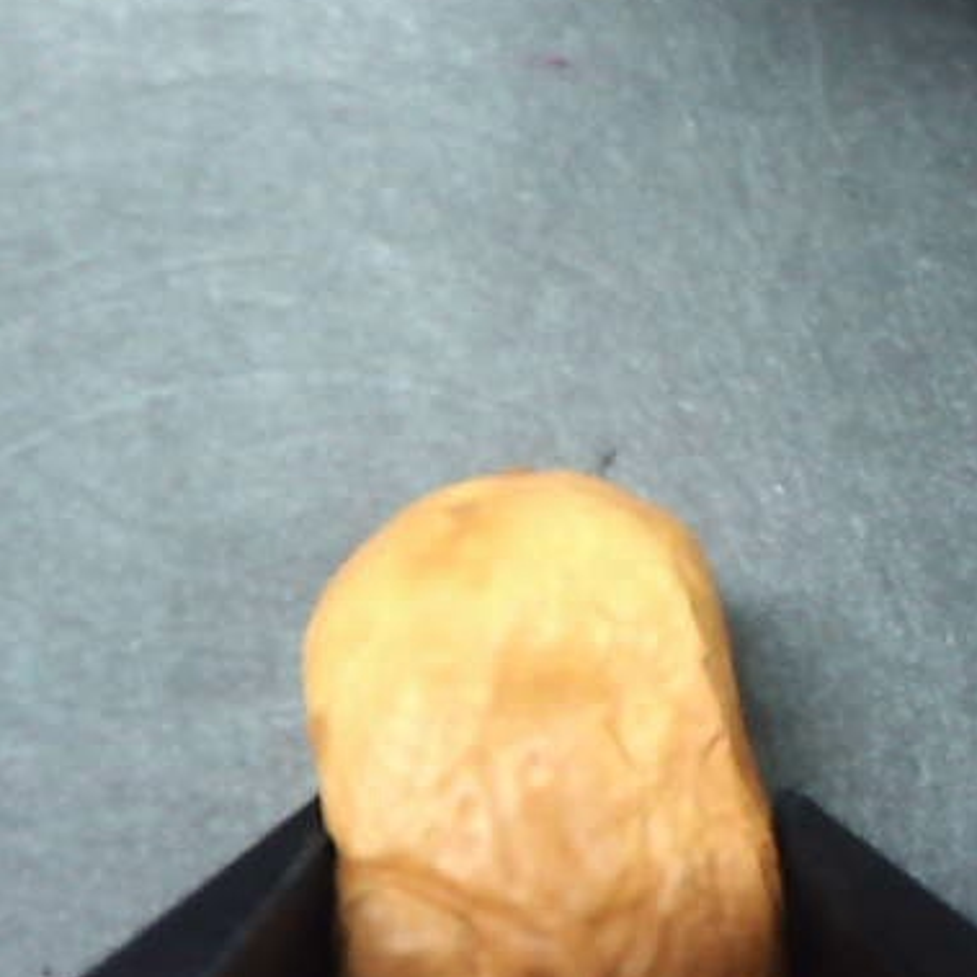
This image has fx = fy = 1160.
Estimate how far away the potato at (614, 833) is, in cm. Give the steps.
Real size ~ 4.0 cm
Opposite edges: (340, 879), (772, 807)
Apparent size = sqrt((772 - 340)**2 + (879 - 807)**2) = 438 px
Distance from the camera = focal length * real size / apparent size = 1160 * 4.0 / 438 = 10.6 cm
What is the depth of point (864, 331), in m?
0.182
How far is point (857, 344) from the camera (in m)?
0.181
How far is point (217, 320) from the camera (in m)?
0.172
